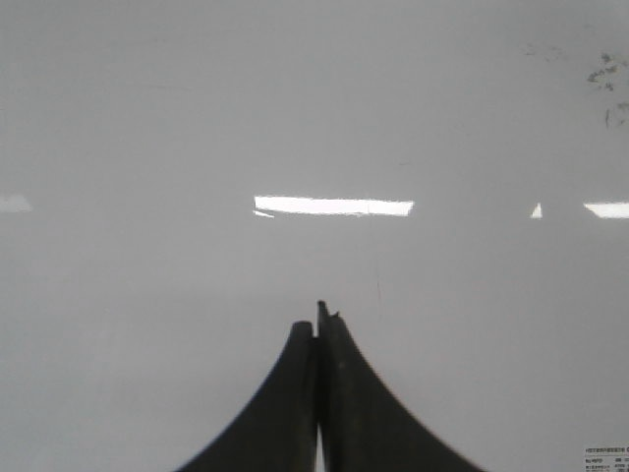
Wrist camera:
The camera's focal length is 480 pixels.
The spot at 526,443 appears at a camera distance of 14.1 inches.
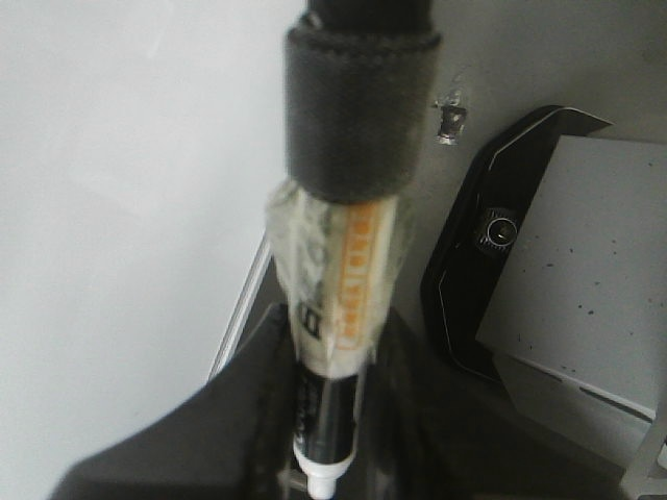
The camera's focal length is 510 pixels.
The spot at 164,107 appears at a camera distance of 11.0 inches.
